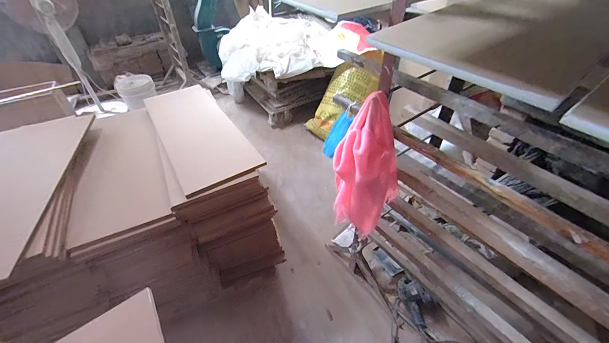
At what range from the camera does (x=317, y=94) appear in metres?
2.438

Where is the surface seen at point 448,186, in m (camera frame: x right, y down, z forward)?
(0.586, 0.059, 1.134)

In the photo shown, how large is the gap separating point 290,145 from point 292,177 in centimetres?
44.2

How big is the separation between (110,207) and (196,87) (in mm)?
793

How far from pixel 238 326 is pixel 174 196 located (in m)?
0.732

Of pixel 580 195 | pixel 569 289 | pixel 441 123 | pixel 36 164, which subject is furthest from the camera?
pixel 36 164

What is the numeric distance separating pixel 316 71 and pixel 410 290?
1751mm

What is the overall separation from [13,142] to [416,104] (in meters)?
1.725

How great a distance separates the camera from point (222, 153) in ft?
3.560

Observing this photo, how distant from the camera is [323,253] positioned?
159.1 centimetres

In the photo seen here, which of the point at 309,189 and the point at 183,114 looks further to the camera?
the point at 309,189

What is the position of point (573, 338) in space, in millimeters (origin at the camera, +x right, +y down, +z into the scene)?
(682, 424, 705)

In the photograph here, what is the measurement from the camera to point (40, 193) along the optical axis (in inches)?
49.09

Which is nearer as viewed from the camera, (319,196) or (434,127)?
(434,127)

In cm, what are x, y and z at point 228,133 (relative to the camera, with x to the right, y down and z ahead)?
(-32.3, -16.0, 116.9)

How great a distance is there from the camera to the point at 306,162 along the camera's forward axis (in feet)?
7.182

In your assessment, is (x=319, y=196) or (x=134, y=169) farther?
(x=319, y=196)

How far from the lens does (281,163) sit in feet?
7.407

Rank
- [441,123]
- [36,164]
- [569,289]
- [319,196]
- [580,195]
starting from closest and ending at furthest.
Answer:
[569,289], [580,195], [441,123], [36,164], [319,196]

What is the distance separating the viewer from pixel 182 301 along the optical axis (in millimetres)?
1220

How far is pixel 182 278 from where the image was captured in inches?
48.94

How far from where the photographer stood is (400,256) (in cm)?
121.4

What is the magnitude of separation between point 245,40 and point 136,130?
1.499m
